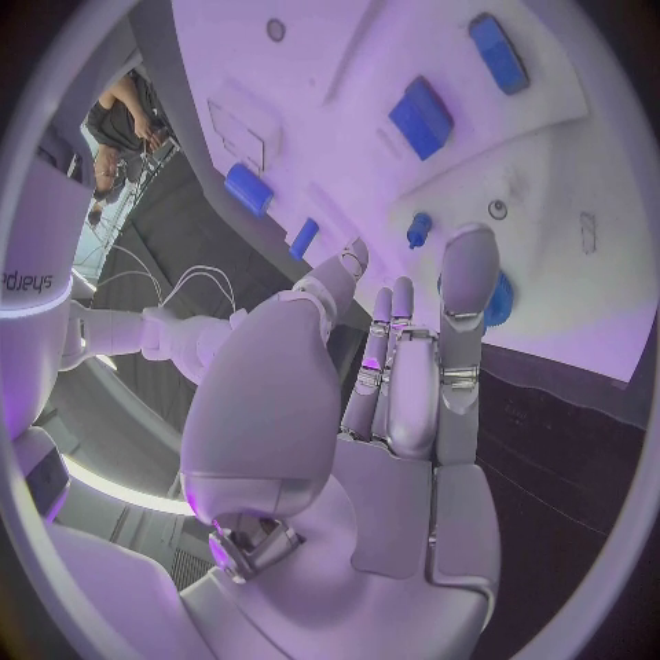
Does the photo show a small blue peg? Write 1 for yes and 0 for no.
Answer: 1
